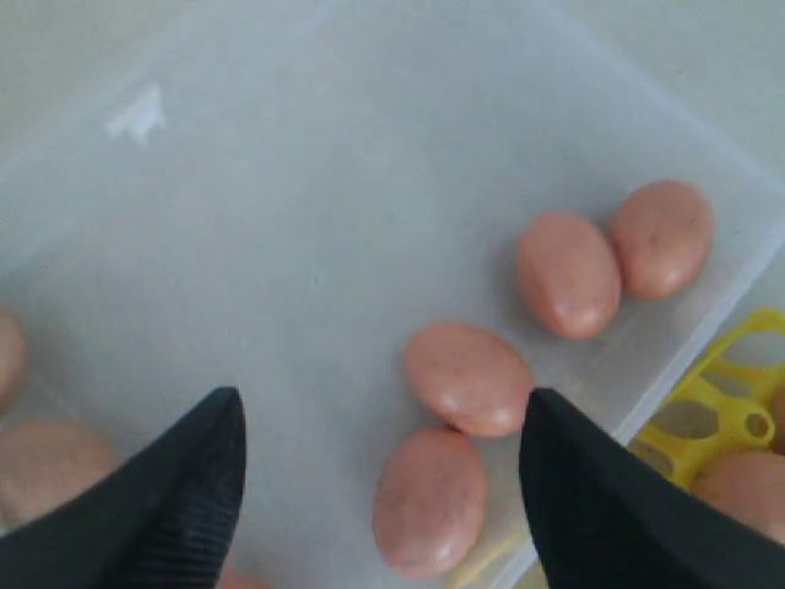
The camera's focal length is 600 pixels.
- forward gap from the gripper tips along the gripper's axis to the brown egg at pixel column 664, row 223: 14 cm
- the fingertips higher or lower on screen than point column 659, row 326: Lower
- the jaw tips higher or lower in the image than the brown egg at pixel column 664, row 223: Lower
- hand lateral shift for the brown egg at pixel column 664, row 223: Right: 11 cm
